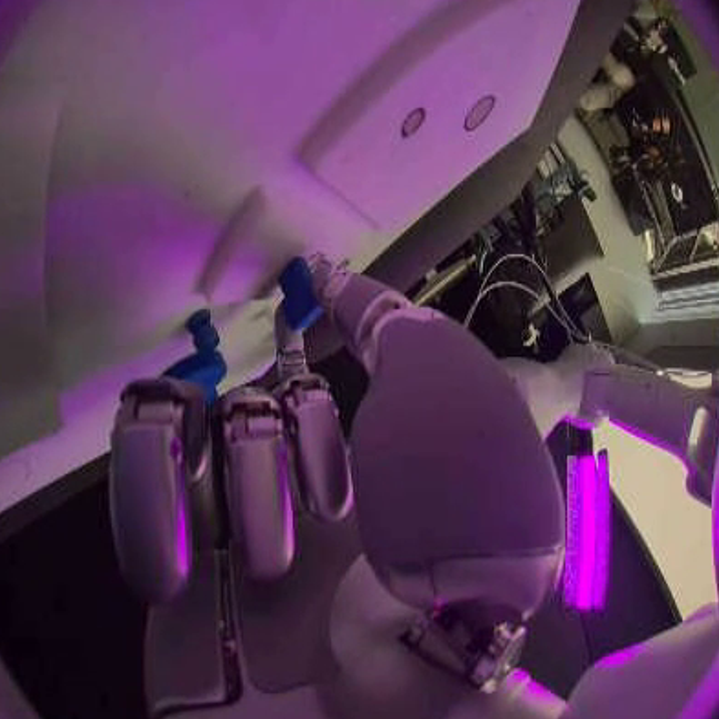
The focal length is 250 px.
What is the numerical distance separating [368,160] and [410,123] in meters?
0.022

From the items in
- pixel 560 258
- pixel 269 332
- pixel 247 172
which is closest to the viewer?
pixel 247 172

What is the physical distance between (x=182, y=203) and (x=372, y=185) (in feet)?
0.281

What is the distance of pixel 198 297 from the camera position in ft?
0.333

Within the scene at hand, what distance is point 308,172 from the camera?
0.086 metres

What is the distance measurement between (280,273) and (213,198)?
61 mm

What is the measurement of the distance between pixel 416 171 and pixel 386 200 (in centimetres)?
2.2

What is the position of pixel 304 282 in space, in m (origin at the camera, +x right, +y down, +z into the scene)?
(-0.028, -0.031, 0.121)

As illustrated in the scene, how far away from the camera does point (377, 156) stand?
0.092m

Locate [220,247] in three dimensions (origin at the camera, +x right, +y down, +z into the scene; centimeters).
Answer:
(-5.5, -3.6, 8.6)

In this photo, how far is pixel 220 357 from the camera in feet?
0.526

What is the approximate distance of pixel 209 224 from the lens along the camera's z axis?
74mm

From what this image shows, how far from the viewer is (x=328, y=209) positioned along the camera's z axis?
0.112 meters

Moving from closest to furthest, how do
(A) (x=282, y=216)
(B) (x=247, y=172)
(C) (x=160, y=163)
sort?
(C) (x=160, y=163), (B) (x=247, y=172), (A) (x=282, y=216)

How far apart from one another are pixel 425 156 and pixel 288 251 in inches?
3.30

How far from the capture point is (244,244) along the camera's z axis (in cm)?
8.8

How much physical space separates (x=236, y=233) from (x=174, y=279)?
0.099 ft

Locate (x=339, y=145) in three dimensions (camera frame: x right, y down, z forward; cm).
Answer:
(-0.7, -6.0, 7.4)

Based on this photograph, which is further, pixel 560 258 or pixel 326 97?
pixel 560 258

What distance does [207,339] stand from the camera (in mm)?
113

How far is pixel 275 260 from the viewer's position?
11.5 centimetres

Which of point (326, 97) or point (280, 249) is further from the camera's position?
point (280, 249)

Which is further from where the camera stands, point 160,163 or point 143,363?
point 143,363
